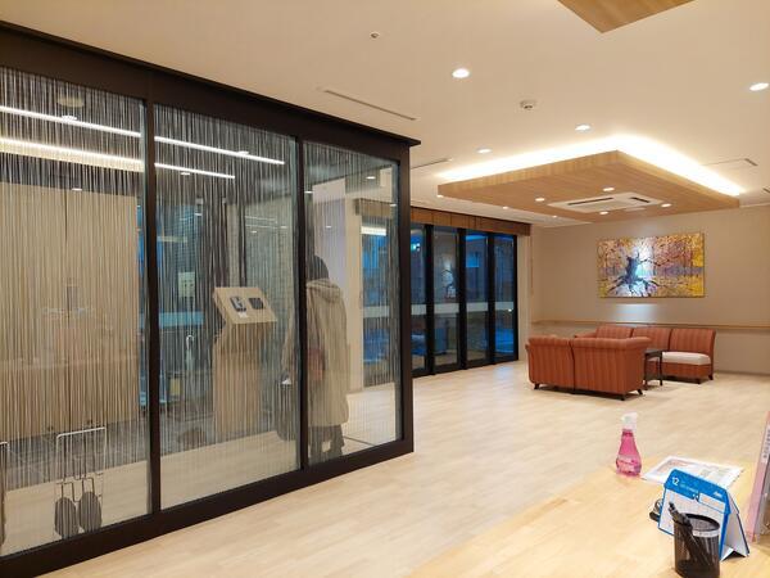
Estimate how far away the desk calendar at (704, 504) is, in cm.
124.9
